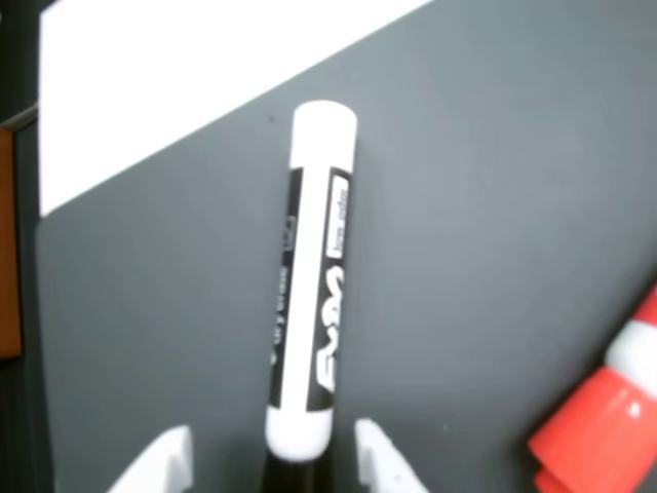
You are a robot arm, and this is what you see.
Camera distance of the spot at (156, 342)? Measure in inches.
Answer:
Its depth is about 5.4 in.
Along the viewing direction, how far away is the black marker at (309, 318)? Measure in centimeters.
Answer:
9.2 cm or so.
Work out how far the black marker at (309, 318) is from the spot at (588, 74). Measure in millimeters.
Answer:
It's about 102 mm.
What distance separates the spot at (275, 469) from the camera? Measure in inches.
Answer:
Estimated at 3.6 in.
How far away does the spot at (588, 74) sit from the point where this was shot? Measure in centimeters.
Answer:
The spot at (588, 74) sits about 9.8 cm away.
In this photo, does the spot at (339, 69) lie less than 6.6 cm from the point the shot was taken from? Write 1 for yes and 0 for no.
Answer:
0
